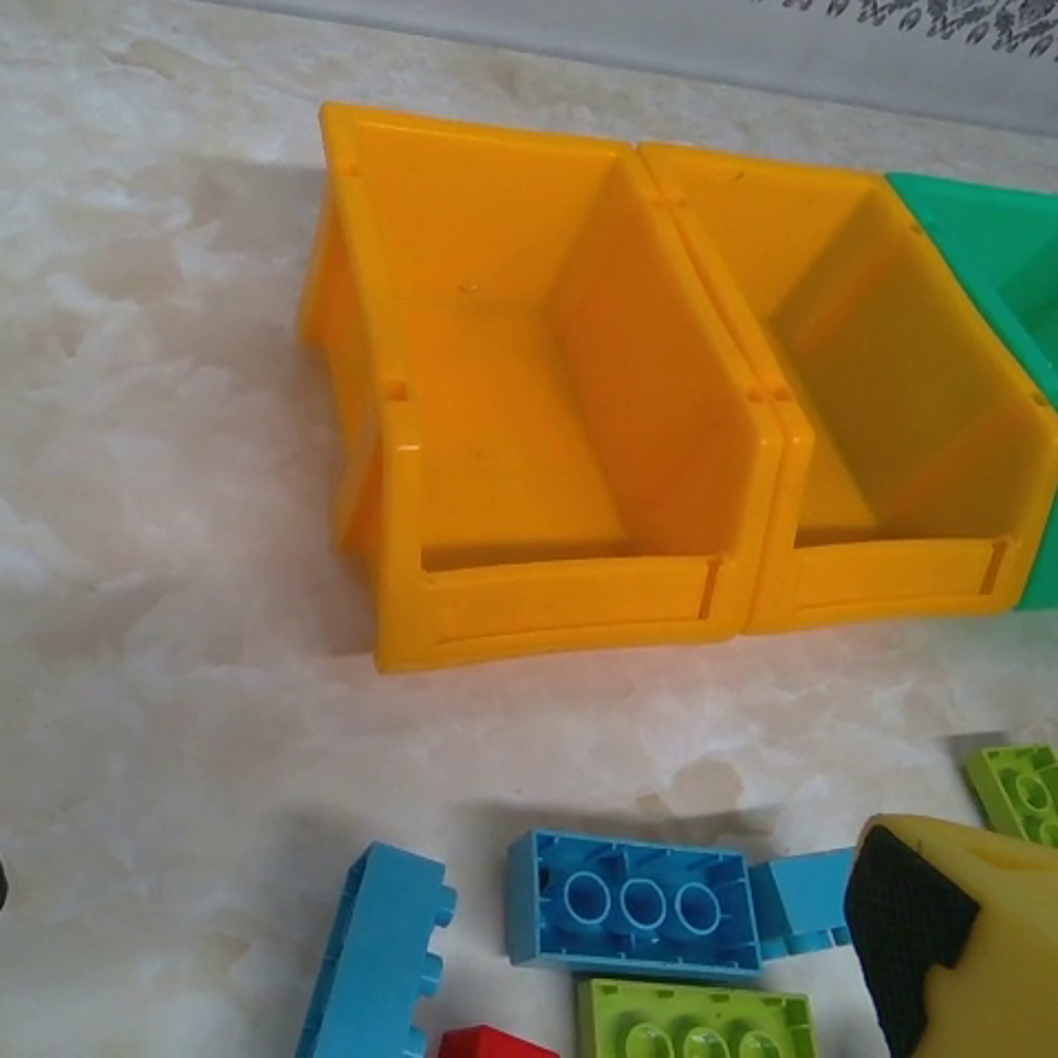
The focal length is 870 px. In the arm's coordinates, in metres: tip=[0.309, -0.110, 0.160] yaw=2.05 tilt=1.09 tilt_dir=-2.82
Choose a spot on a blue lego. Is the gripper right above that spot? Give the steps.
Blue lego: at (635, 909)
Where the gripper would land: (247, 1008)
Gap right in the picture ~ 0.100 m
Gap up in the picture ~ 0.026 m
Picture right, in the arm's axes = (cos(yaw), sin(yaw)) = (cos(2.05), sin(2.05)) = (-0.461, 0.887)
Picture up, in the arm's axes = (-sin(yaw), cos(yaw)) = (-0.887, -0.461)
Move = gap right * picture right + gap up * picture up = 0.100 * (-0.461, 0.887) + 0.026 * (-0.887, -0.461) = (-0.069, 0.077) m
Goal = tip + move = (0.309, -0.110) + (-0.069, 0.077) = (0.240, -0.033) m
Distance to move = sqrt((-0.069)**2 + 0.077**2) = 0.103 m
Lined up (within 0.02 m)? 0.103 >= 0.02, so no
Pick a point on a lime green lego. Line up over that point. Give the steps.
Lime green lego: at (631, 1019)
Where the gripper would land: (247, 1008)
Gap right in the picture ~ 0.098 m
Gap up in the picture ~ 0.000 m
Picture right, in the arm's axes = (cos(yaw), sin(yaw)) = (cos(2.05), sin(2.05)) = (-0.461, 0.887)
Picture up, in the arm's axes = (-sin(yaw), cos(yaw)) = (-0.887, -0.461)
Move = gap right * picture right + gap up * picture up = 0.098 * (-0.461, 0.887) + 0.000 * (-0.887, -0.461) = (-0.045, 0.087) m
Goal = tip + move = (0.309, -0.110) + (-0.045, 0.087) = (0.264, -0.023) m
Distance to move = sqrt((-0.045)**2 + 0.087**2) = 0.098 m
Lined up before the move (within 0.02 m)? 0.098 >= 0.02, so no
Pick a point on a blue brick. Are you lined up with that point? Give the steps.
Blue brick: at (796, 891)
Where the gripper would land: (247, 1008)
Gap right in the picture ~ 0.139 m
Gap up in the picture ~ 0.029 m
Picture right, in the arm's axes = (cos(yaw), sin(yaw)) = (cos(2.05), sin(2.05)) = (-0.461, 0.887)
Picture up, in the arm's axes = (-sin(yaw), cos(yaw)) = (-0.887, -0.461)
Move = gap right * picture right + gap up * picture up = 0.139 * (-0.461, 0.887) + 0.029 * (-0.887, -0.461) = (-0.090, 0.110) m
Goal = tip + move = (0.309, -0.110) + (-0.090, 0.110) = (0.219, 0.000) m
Distance to move = sqrt((-0.090)**2 + 0.110**2) = 0.142 m
Lined up (within 0.02 m)? 0.142 >= 0.02, so no
